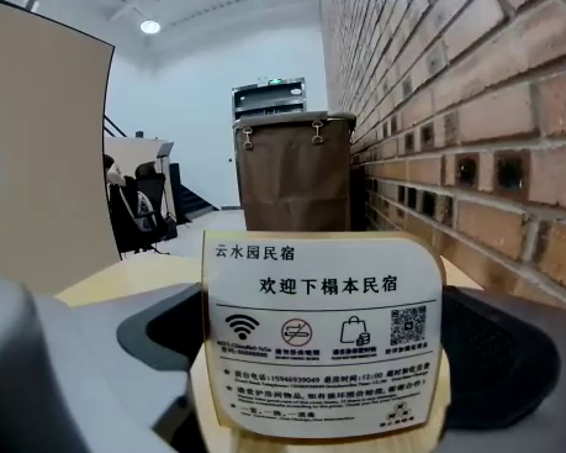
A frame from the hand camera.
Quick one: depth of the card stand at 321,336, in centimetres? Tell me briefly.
Measured from the camera, the card stand at 321,336 is 7.3 centimetres away.
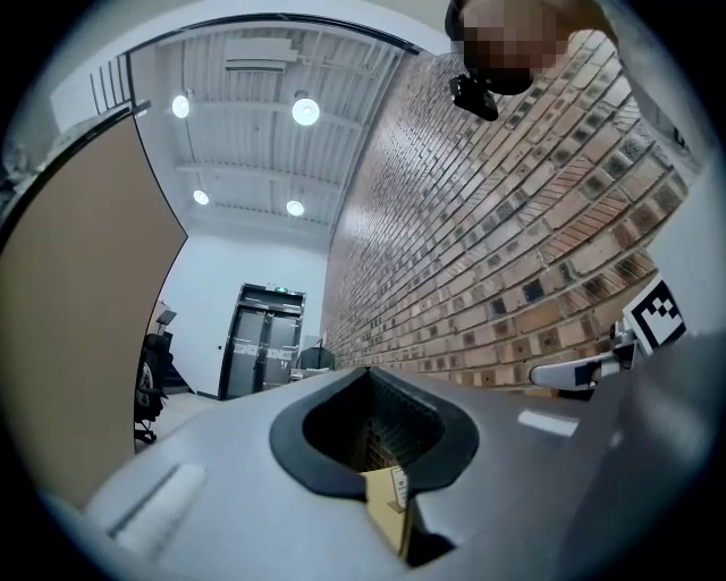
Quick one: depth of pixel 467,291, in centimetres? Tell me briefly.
Measured from the camera, pixel 467,291 is 49.2 centimetres away.
